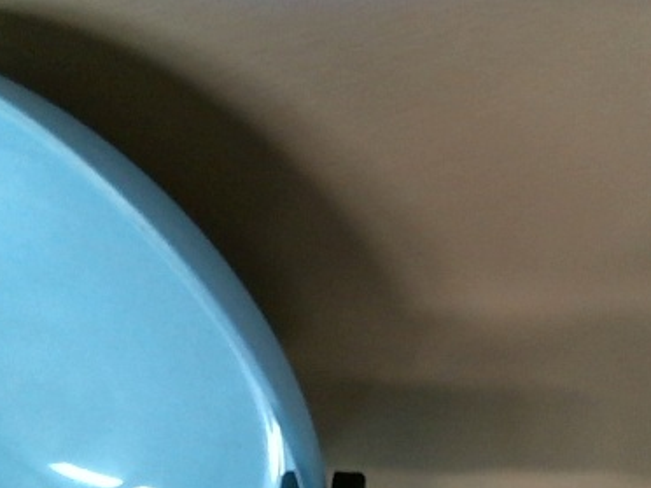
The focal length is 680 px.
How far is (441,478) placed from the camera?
18.0cm

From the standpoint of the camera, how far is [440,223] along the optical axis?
14.0 centimetres

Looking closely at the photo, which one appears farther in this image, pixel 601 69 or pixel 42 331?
pixel 42 331

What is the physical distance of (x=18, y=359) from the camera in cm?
19.7

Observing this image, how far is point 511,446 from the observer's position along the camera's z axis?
16.6 centimetres

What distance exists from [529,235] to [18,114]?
10.1 centimetres

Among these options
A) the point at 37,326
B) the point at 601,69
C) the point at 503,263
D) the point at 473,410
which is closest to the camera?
the point at 601,69

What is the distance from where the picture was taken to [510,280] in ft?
0.464

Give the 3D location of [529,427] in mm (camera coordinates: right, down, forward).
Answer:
(50, 45, 161)

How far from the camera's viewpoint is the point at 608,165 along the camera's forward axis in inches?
4.80

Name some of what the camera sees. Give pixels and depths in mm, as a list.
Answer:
- blue dish [20, 354]: 196 mm

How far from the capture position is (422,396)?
16.7cm

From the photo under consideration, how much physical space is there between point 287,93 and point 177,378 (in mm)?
82

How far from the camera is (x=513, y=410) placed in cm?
16.0

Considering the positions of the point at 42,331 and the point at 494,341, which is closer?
the point at 494,341

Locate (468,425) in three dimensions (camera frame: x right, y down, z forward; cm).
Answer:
(3.6, 4.6, 16.7)

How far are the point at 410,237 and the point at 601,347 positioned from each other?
4.8 cm

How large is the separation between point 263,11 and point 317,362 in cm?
8.6
